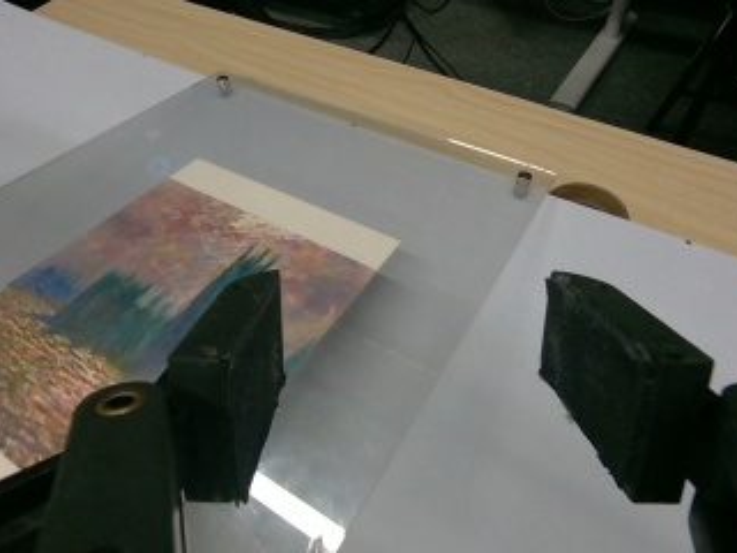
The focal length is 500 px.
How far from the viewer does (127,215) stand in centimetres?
24.6

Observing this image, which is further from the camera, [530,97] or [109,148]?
[530,97]

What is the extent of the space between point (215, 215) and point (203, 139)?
0.104 meters

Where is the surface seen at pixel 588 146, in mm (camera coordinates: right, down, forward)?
(146, -86, 329)

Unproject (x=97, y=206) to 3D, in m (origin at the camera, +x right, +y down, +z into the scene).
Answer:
(-0.162, -0.042, 0.301)

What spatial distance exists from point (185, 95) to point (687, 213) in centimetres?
33.7

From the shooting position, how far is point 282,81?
38.6cm

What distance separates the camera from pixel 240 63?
1.333ft

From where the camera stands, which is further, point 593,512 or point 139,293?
point 139,293

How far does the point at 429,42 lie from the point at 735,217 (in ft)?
4.473

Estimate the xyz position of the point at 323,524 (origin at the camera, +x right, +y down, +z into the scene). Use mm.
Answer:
(-17, 96, 193)

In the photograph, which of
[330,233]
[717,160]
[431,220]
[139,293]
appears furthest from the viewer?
[717,160]

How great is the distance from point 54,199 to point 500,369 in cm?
28.1

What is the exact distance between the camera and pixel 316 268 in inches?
8.76

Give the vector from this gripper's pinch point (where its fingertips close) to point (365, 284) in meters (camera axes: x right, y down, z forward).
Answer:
(-0.011, -0.003, 0.104)

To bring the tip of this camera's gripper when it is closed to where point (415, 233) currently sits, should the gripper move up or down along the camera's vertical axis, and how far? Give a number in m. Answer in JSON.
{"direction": "up", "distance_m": 0.029}

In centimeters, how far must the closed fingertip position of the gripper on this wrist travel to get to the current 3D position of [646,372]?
5.3

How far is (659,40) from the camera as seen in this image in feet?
4.566

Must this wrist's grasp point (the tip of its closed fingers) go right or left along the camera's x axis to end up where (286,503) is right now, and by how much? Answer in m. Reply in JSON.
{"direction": "left", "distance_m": 0.042}

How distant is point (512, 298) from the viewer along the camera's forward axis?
242mm

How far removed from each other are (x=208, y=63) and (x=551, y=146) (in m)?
0.279

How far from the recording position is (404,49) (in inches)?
57.67

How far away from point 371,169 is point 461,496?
18.3 cm

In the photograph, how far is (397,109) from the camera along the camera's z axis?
36.0cm

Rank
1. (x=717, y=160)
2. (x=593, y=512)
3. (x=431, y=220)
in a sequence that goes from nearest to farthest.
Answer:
(x=593, y=512)
(x=431, y=220)
(x=717, y=160)

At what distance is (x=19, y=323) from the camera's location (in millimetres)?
200

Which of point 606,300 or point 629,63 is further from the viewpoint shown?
point 629,63
